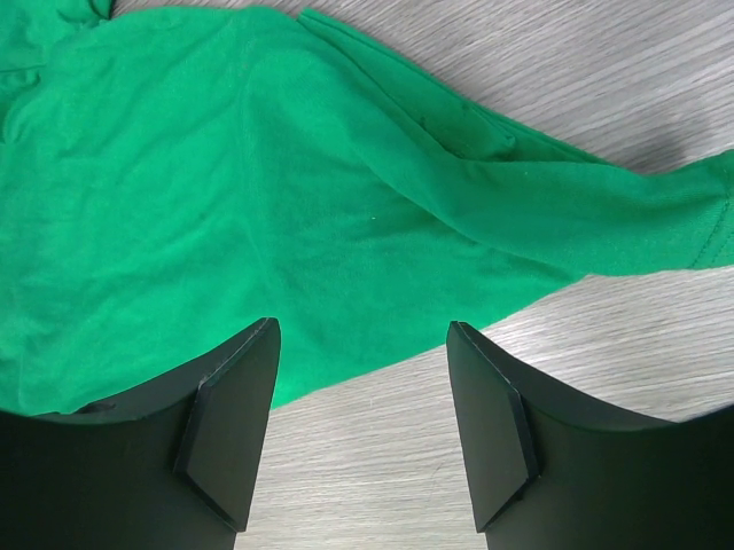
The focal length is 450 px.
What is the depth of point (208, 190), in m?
0.279
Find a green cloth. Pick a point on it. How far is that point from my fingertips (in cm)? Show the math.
Where the fingertips would meet: at (360, 328), depth: about 14.9 cm
Green cloth: at (215, 171), depth: about 27.3 cm
Ahead = object depth - fingertip depth = 27.3 - 14.9 = 12.4 cm
Right of the fingertips: about -9.1 cm
Down from the fingertips: about -8.1 cm
Total distance = sqrt(ahead^2 + right^2 + down^2) = sqrt(12.4^2 + (-9.1)^2 + (-8.1)^2) = 17.4 cm
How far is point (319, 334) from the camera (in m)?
0.263
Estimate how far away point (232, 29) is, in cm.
24.0
